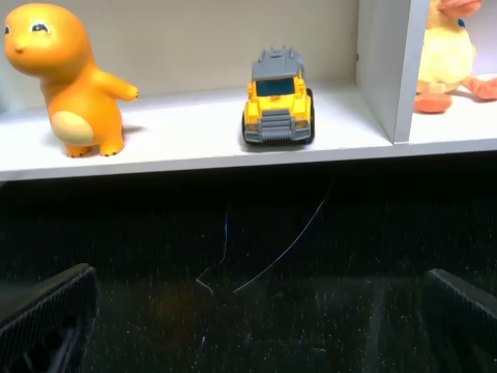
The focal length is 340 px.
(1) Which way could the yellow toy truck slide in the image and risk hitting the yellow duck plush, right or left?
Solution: Right
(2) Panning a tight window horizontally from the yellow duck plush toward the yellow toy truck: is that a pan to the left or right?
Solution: Left
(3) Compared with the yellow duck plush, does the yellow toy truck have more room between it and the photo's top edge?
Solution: Yes
